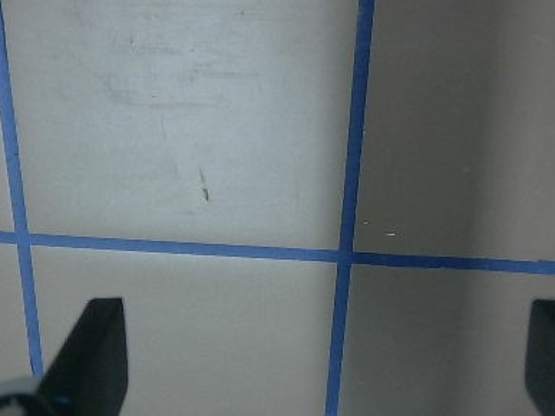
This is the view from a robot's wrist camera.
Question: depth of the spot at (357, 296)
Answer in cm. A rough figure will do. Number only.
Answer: 50

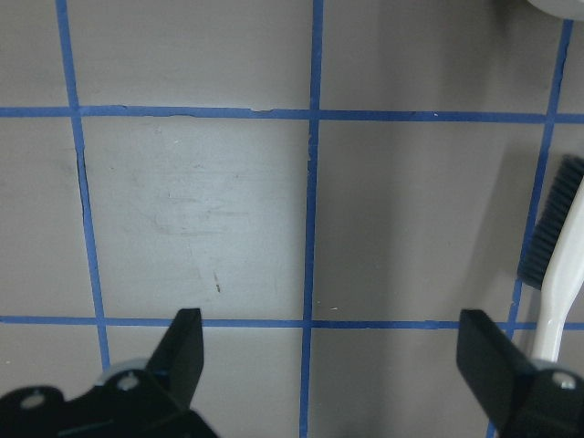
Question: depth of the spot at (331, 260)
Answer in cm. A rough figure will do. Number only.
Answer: 47

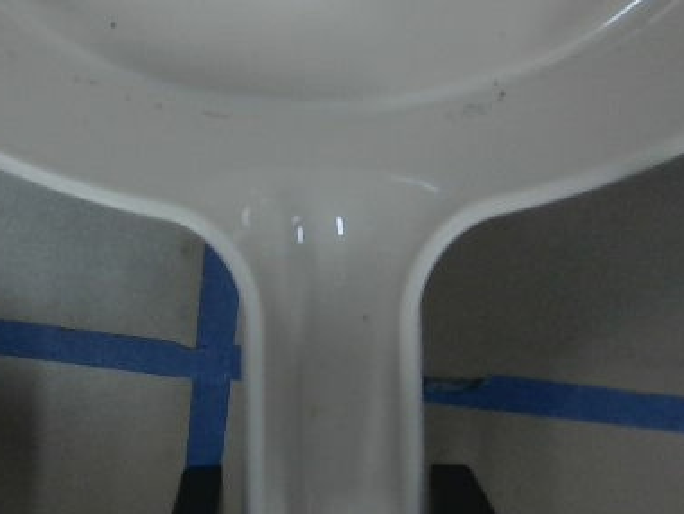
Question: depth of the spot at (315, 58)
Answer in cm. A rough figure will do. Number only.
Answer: 19

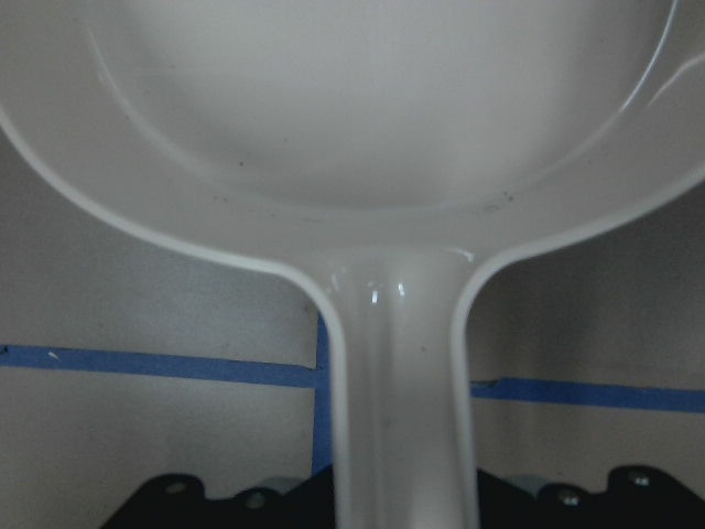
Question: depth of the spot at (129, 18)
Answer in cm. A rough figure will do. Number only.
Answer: 17

